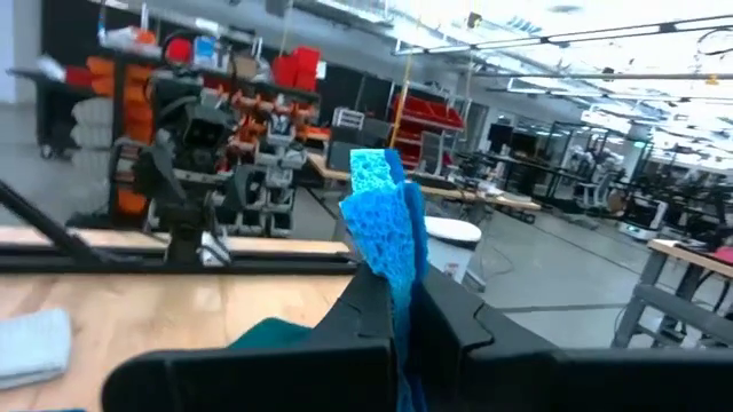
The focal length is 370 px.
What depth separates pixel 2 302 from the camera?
1.636ft

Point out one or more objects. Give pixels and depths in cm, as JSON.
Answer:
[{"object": "sponge", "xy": [381, 212], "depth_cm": 9.0}]

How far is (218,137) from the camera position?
1.583ft

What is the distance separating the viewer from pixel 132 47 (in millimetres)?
2154

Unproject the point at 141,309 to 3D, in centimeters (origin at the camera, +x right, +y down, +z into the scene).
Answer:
(-33.9, 15.2, 54.9)

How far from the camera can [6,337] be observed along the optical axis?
41.8 centimetres

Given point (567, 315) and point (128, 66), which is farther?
point (567, 315)

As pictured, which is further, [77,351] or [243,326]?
[243,326]

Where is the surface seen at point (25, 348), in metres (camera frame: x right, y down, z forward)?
(-0.382, 0.157, 0.409)

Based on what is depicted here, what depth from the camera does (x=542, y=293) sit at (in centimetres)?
320.3

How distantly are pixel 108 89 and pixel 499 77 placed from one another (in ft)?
16.113

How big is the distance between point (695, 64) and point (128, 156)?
5811 mm

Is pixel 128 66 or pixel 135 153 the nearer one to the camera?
pixel 135 153

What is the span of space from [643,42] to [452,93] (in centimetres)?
235.5

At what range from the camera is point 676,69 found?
14.434 ft

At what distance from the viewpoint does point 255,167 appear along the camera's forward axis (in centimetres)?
51.2

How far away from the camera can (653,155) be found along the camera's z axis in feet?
16.915

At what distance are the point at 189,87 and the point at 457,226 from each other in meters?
2.086
